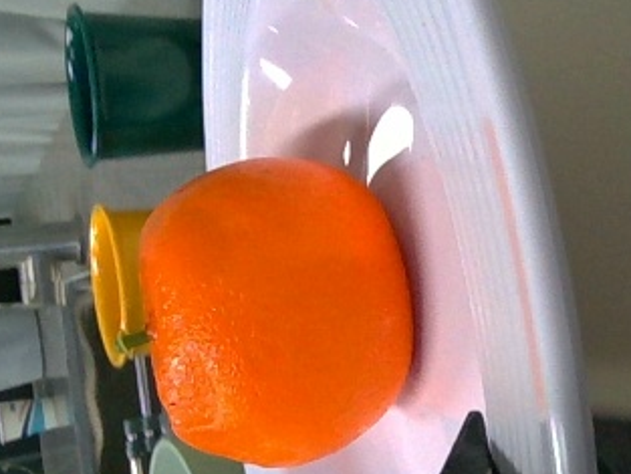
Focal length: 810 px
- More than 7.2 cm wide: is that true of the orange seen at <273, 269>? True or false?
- false
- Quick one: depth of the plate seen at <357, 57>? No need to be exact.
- 17 cm
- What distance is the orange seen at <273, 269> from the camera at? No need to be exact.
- 15 cm
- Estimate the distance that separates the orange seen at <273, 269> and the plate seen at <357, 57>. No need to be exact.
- 5 cm
